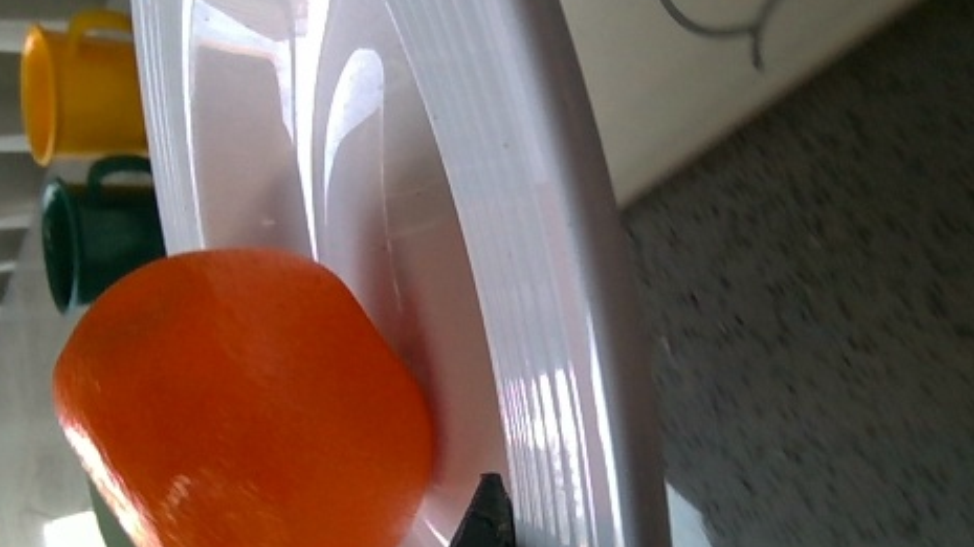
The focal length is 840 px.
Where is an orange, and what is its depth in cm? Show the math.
Location: (239, 411)
Endpoints: (120, 519), (376, 331)
Apparent size = sqrt((376 - 120)^2 + (519 - 331)^2) = 318 px
True size: about 5.3 cm
Depth = focal length * true size / apparent size = 840 * 5.3 / 318 = 14.0 cm
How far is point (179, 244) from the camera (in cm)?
22.3
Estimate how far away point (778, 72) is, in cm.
17.7
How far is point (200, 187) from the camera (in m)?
0.20
